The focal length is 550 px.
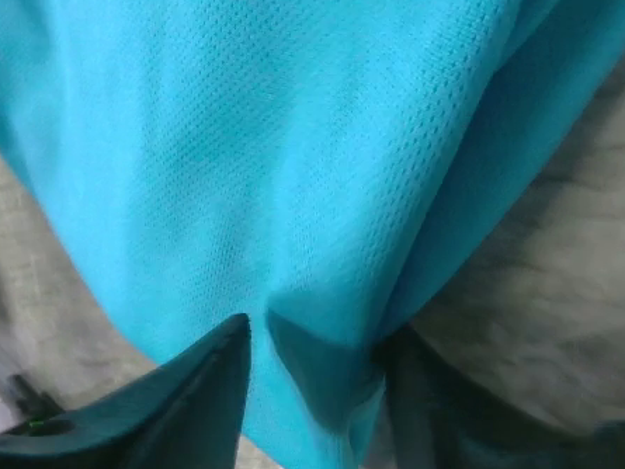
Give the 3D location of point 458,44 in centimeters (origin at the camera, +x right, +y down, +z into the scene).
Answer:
(2.2, -2.9, 8.4)

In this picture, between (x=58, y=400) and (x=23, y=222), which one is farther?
(x=58, y=400)

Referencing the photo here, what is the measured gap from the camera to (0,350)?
1.991ft

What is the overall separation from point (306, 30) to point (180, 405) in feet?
0.24

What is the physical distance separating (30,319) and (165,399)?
44.1cm

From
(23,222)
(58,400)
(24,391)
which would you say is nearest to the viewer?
(23,222)

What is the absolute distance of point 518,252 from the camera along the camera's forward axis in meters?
0.12

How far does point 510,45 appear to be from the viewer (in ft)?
0.28

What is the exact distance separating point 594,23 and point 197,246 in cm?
10.9

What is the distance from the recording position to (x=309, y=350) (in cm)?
13.1

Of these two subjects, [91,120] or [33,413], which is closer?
[91,120]

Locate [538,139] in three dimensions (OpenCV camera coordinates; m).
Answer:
(0.040, -0.017, 0.096)

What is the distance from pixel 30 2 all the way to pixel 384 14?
0.14m

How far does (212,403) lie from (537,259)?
0.07m

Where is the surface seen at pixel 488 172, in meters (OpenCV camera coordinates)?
(0.032, -0.012, 0.101)

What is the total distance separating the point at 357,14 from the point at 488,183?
1.55 inches

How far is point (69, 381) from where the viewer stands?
1.456 ft

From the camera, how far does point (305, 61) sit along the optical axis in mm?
114

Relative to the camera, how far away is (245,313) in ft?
0.50

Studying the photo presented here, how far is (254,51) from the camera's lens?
118 millimetres

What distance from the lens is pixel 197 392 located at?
97 mm

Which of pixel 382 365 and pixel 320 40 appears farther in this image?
pixel 382 365

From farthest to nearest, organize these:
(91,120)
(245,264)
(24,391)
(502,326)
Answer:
(24,391)
(91,120)
(245,264)
(502,326)
